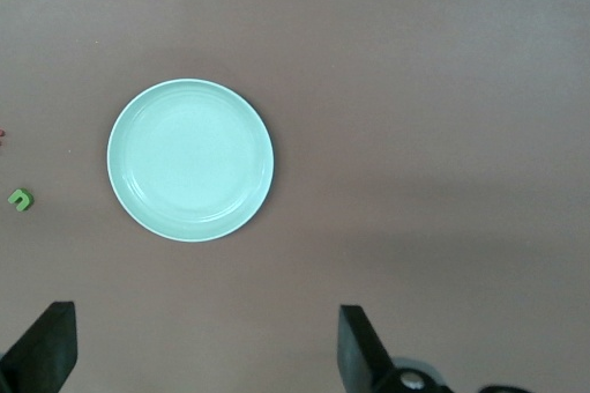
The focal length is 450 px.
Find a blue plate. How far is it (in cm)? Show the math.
Position in the image: (189, 155)
Opposite edges: (107, 160), (273, 160)
Size in pixels = 273 − 107 = 166 px
True size ≈ 19.8 cm
Distance from the camera = focal length × true size / size in pixels = 450 × 19.8 / 166 = 53.7 cm
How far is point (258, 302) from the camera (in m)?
0.589
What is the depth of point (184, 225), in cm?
56.2
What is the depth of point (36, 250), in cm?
59.0
